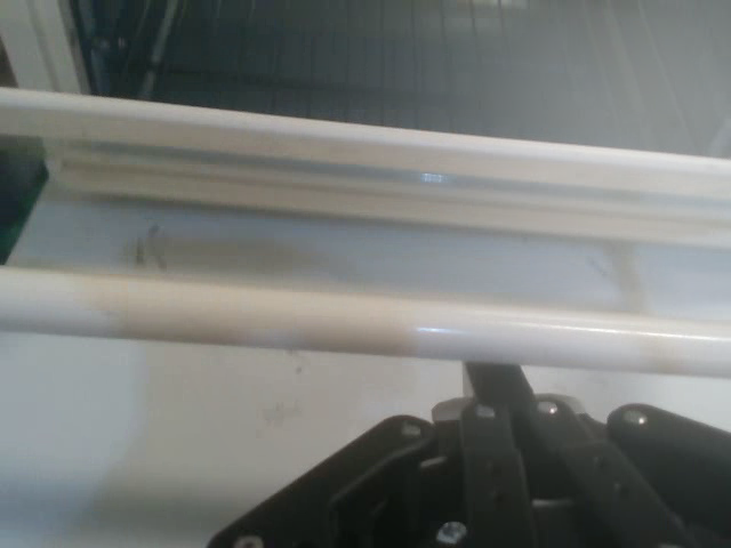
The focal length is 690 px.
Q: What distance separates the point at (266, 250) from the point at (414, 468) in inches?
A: 12.2
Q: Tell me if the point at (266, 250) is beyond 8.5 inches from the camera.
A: Yes.
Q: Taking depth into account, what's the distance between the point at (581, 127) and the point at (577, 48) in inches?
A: 3.7
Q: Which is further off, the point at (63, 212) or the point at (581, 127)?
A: point at (581, 127)
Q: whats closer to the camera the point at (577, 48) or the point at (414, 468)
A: point at (414, 468)
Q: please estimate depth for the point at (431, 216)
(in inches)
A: 17.1
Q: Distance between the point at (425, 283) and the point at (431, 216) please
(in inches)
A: 1.7
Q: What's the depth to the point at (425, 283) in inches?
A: 16.7
